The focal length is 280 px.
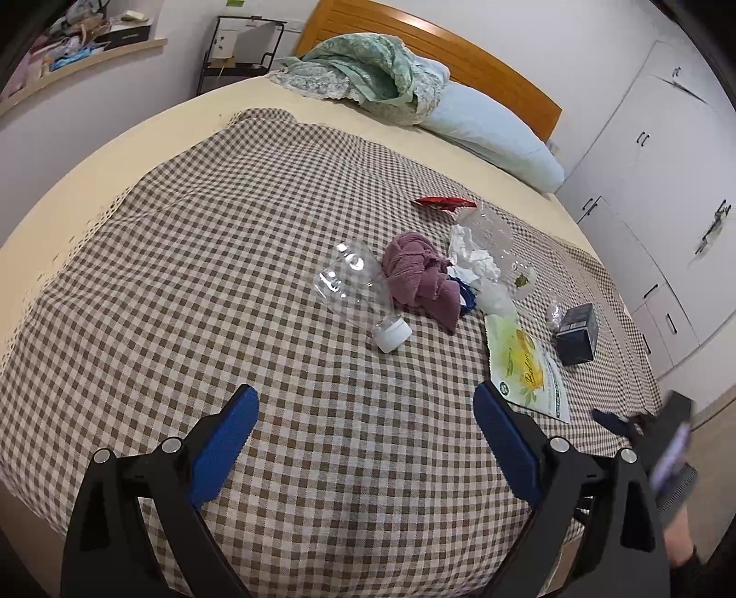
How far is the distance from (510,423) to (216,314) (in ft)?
0.703

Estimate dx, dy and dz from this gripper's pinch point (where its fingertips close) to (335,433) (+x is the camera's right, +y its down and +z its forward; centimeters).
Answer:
(-2.1, 5.4, 5.7)

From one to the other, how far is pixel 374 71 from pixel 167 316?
954 millimetres

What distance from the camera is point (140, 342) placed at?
16.6 centimetres

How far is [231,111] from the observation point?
477 millimetres

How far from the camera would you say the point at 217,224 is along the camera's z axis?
263mm

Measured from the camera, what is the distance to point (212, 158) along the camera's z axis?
1.040 feet

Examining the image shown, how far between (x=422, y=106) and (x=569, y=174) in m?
1.773

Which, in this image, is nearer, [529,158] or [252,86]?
[252,86]

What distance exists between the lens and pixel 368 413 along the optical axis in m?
0.204

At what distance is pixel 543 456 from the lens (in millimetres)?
63

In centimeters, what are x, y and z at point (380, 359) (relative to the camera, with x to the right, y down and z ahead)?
(1.3, 4.3, 24.0)

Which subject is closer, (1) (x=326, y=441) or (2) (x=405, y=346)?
(1) (x=326, y=441)

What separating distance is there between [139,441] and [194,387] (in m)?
0.061

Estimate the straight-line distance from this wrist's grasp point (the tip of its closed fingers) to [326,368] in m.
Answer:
0.094

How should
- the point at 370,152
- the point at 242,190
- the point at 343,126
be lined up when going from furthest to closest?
the point at 343,126, the point at 370,152, the point at 242,190

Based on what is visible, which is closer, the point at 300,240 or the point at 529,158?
the point at 300,240

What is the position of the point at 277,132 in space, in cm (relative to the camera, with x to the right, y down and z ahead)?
(-14.8, -29.9, 39.8)

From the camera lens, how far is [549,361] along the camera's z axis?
1.048ft

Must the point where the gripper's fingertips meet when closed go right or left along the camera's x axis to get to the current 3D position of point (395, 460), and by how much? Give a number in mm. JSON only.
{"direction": "right", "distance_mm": 23}

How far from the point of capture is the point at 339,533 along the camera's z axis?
144 mm

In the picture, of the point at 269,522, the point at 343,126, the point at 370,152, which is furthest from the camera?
the point at 343,126

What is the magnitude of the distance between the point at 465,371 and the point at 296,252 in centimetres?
20.9

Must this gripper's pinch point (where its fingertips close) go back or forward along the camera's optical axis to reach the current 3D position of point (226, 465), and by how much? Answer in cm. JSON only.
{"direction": "back", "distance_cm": 5.5}

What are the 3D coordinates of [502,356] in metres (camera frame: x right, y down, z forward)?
(0.147, 0.050, 0.275)

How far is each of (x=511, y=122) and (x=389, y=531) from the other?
4.911 feet

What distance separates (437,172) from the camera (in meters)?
0.630
